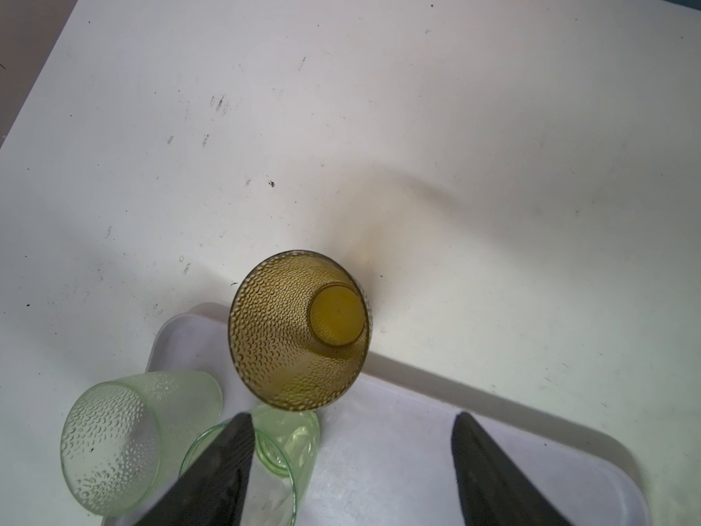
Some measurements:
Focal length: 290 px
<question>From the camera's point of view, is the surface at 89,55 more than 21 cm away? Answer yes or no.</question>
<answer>yes</answer>
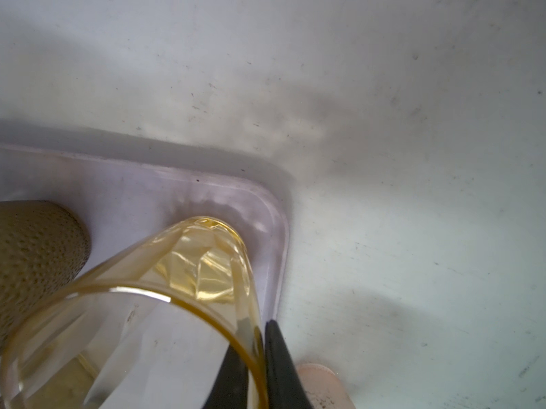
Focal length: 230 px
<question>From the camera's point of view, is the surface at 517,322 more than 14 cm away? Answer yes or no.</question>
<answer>yes</answer>
